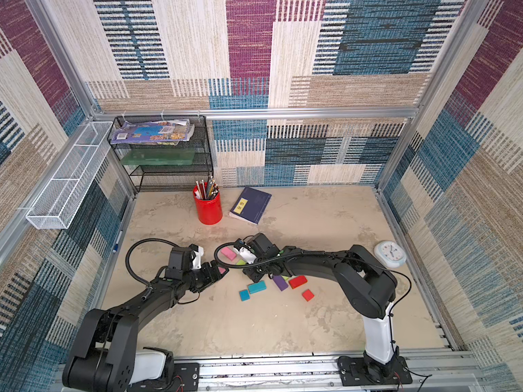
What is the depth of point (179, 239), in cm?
106.1
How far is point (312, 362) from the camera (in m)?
0.79
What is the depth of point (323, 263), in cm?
58.9
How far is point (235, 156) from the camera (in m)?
1.14
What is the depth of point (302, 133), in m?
1.06
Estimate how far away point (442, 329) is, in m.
0.85
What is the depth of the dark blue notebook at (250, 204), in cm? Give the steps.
Opposite edges: (235, 197), (265, 210)
Actual span ≈ 15.0 cm
Span in the image = sqrt((265 - 235)^2 + (210 - 197)^2) = 33 px
Focal length ≈ 260 px
Depth = focal length * actual span / span in the image = 260 * 15.0 / 33 = 118.2 cm
